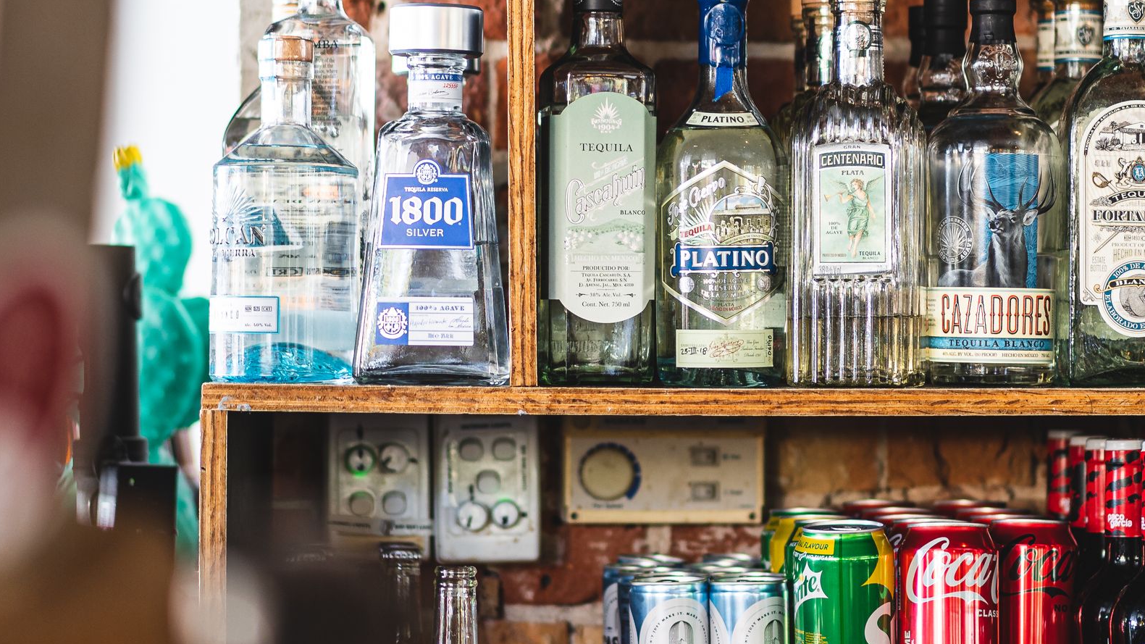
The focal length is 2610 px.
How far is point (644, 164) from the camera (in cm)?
154.8
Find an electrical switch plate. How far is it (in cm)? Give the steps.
Location: (662, 470)
Edges: (562, 470), (761, 472)
Size in pixels = √((761 − 562)² + (472 − 470)²) = 199 px
Actual size ≈ 13.2 cm
Depth = focal length × actual size / size in pixels = 2610 × 13.2 / 199 = 173.1 cm
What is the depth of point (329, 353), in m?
1.526
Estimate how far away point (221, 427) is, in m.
1.493
